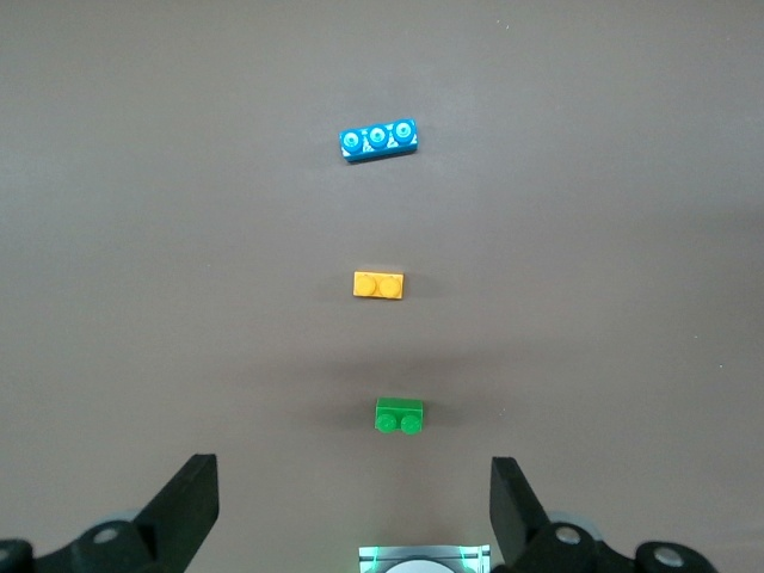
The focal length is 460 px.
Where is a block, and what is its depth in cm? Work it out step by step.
Position in the image: (396, 137)
Endpoints: (341, 146), (416, 133)
Size in pixels = √((416 - 341)² + (146 - 133)²) = 76 px
Physical size ≈ 9.3 cm
Depth = focal length · physical size / size in pixels = 460 · 9.3 / 76 = 56.3 cm
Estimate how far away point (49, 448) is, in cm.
68.4
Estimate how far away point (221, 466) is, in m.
0.680
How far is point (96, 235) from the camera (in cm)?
63.5
